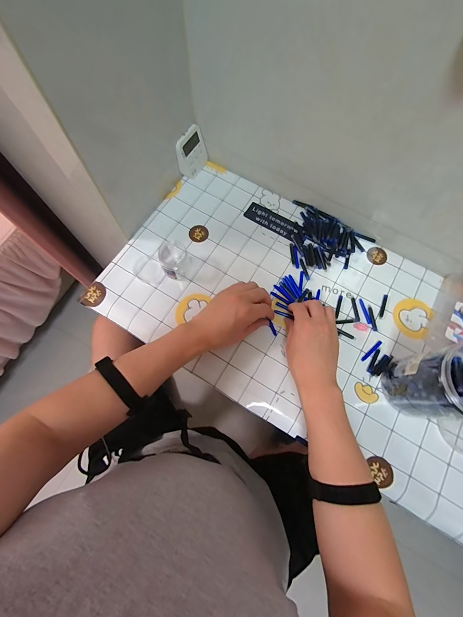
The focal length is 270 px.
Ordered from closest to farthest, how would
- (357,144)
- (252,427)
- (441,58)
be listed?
(441,58)
(357,144)
(252,427)

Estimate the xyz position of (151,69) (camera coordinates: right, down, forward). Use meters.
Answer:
(-0.129, -0.382, 0.443)

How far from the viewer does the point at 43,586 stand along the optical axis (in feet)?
0.587

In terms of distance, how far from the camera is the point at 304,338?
413 mm

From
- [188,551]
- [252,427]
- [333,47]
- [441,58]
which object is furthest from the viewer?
[252,427]

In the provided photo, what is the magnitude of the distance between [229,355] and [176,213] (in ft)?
1.062

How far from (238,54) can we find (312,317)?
0.421 meters

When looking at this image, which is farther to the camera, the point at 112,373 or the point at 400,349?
the point at 400,349

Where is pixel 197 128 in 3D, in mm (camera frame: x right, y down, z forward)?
(-71, -372, 569)

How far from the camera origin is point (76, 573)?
19.5 centimetres

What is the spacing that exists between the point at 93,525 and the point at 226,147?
2.146 ft

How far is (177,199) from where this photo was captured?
591mm

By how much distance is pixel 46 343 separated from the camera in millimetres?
1233

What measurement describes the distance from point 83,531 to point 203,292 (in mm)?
377

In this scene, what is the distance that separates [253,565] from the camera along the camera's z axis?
27.7cm

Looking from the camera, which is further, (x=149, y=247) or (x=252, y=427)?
(x=252, y=427)

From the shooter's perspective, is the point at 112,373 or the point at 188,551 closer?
the point at 188,551

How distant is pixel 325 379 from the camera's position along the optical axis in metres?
0.386

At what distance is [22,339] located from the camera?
1.011 m

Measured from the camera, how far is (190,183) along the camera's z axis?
1.996 feet

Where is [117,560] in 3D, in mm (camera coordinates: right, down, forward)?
(-94, 206, 215)

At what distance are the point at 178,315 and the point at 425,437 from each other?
18.62 inches
